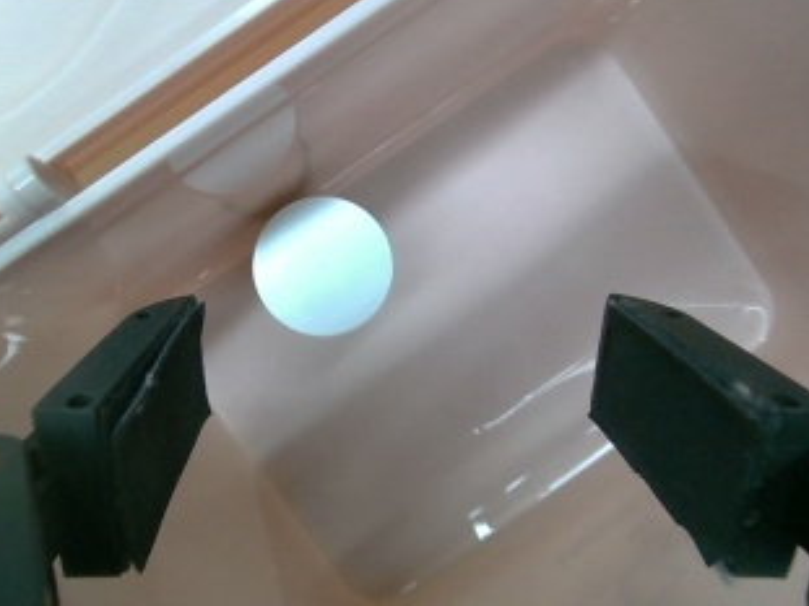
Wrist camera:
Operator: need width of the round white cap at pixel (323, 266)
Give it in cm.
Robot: Roughly 3.9 cm
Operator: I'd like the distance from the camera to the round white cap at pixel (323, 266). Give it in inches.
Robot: Roughly 6.3 in
